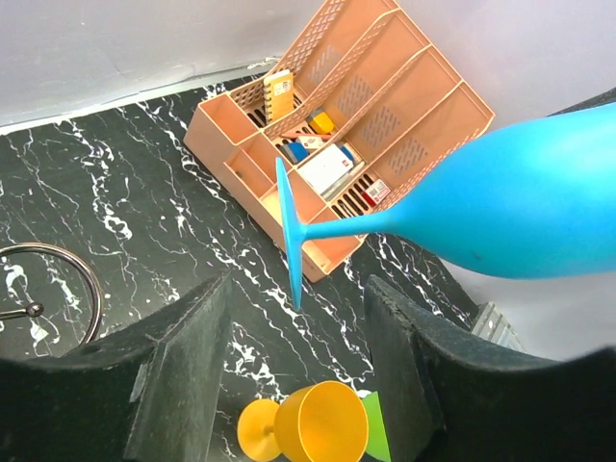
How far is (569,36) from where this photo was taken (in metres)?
0.592

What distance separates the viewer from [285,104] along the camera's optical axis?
0.723 meters

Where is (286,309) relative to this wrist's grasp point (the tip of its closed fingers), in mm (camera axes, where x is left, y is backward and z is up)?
(21, -441, -100)

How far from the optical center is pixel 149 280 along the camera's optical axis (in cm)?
50.2

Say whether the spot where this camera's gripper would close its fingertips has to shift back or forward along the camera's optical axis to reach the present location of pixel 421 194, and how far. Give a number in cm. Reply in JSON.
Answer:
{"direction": "forward", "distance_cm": 3.1}

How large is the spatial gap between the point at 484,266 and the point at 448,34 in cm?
67.3

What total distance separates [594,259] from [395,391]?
12.1cm

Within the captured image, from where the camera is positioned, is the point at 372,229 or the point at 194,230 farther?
the point at 194,230

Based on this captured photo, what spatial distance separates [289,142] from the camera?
2.455ft

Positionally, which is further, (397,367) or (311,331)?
(311,331)

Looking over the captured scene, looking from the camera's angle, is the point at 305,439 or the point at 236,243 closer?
the point at 305,439

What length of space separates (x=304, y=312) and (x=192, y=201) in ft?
0.816

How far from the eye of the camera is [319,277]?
622 millimetres

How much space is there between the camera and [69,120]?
21.28 inches

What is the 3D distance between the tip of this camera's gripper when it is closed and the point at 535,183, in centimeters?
10.6

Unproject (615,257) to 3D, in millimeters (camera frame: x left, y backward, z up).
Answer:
(-133, -157, -10)

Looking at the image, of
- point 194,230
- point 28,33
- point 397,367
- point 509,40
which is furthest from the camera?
point 509,40

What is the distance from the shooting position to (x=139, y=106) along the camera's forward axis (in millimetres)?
611

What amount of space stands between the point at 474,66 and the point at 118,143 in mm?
631

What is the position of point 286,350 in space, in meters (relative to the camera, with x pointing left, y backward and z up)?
(0.022, -0.560, -0.174)

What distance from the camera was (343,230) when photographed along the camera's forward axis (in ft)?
0.607

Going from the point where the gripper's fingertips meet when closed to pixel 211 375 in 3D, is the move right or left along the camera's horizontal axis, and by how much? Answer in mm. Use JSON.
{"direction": "left", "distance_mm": 26}

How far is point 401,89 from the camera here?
0.691 metres

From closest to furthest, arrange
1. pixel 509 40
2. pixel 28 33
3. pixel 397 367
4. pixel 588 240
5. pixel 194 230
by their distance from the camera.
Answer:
pixel 397 367 → pixel 588 240 → pixel 28 33 → pixel 194 230 → pixel 509 40

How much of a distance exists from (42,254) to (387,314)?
1.578 feet

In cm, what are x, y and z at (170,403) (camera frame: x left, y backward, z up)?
(2.8, -8.1, -3.7)

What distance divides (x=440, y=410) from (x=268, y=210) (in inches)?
21.42
